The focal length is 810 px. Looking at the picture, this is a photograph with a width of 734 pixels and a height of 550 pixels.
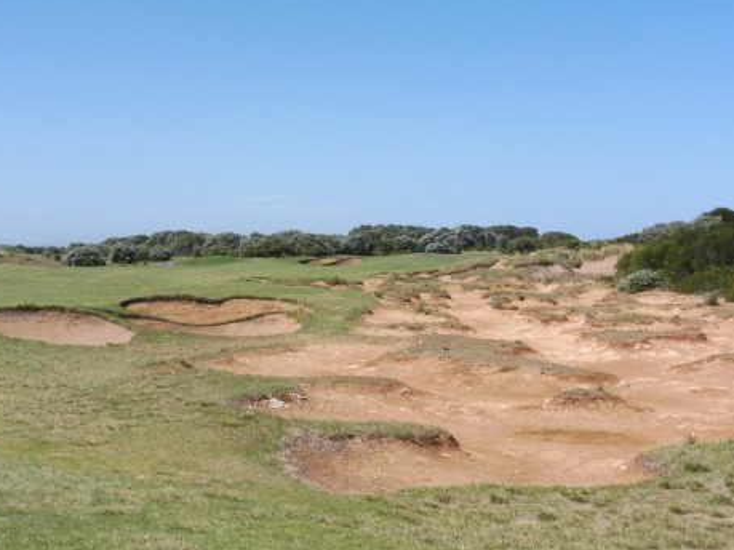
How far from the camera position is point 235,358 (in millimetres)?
24169

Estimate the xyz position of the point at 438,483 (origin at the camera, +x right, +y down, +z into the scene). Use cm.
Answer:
(119, 346, 1353)

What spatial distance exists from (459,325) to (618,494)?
69.7 ft

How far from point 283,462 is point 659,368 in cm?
1564

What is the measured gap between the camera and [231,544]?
8471 mm

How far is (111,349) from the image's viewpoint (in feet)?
82.6

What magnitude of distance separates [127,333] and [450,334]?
11.5 meters

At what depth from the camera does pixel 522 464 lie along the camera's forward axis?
1545 centimetres

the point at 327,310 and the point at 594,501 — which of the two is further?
the point at 327,310

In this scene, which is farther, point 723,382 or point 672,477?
point 723,382

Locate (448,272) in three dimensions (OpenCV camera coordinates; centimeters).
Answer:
(609, -17, 6122)

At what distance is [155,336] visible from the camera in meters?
28.3

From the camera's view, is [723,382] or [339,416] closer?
[339,416]

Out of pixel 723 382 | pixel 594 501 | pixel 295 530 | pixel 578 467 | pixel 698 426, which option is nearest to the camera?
pixel 295 530

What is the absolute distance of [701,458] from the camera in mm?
14100

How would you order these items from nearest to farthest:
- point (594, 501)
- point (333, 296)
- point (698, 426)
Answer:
point (594, 501) → point (698, 426) → point (333, 296)

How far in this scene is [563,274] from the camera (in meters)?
60.5

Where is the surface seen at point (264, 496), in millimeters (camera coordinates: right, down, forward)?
(-1392, 3010, 10997)

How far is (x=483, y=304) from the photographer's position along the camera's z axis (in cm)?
4487

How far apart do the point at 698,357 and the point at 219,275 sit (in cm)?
2719

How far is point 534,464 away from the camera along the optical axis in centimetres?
1546

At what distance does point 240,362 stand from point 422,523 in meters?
14.2

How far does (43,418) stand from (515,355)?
15216mm
